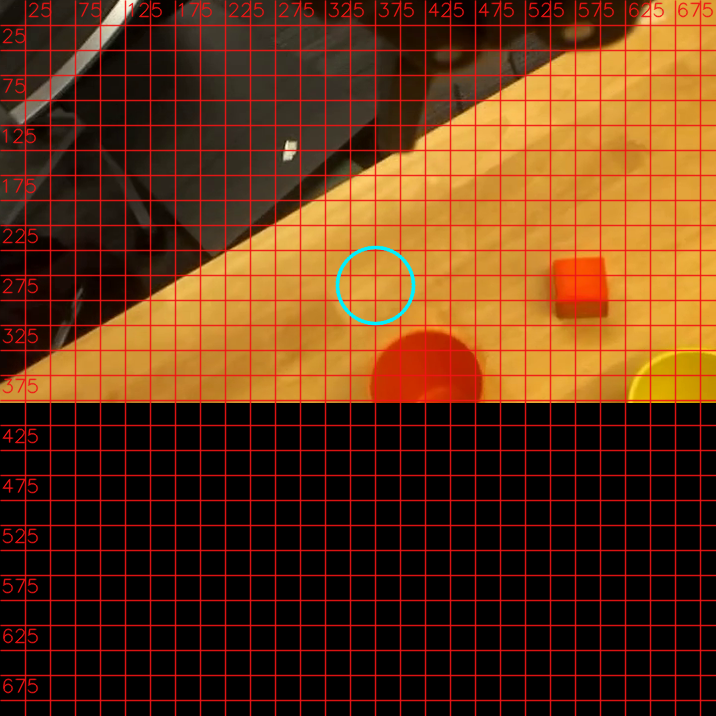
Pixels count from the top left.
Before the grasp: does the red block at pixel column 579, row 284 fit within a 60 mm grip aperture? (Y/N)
Y
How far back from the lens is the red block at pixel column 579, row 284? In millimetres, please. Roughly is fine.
That's 539 mm.
